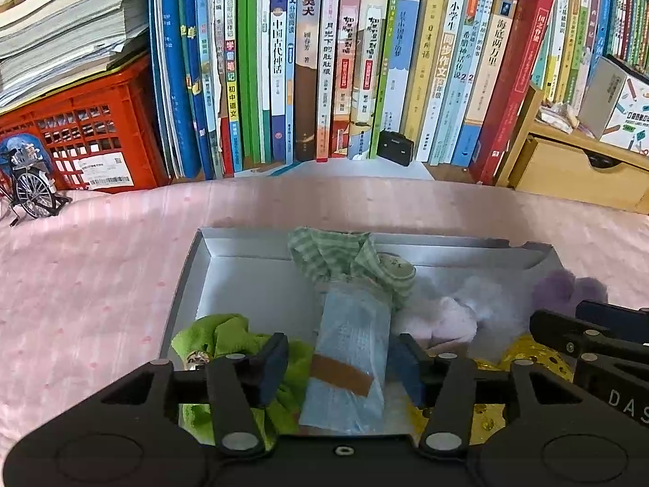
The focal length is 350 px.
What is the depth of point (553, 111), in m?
0.31
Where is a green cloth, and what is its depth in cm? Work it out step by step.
Pixel: (324, 256)
Edges: (288, 242), (413, 280)
Span in pixels = √((413 − 288)² + (280 − 242)²) = 131 px
Real span ≈ 8.3 cm
Distance from the camera = focal length × real span ÷ span in pixels = 350 × 8.3 ÷ 131 = 22.2 cm
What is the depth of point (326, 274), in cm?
22.3
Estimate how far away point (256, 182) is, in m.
0.34
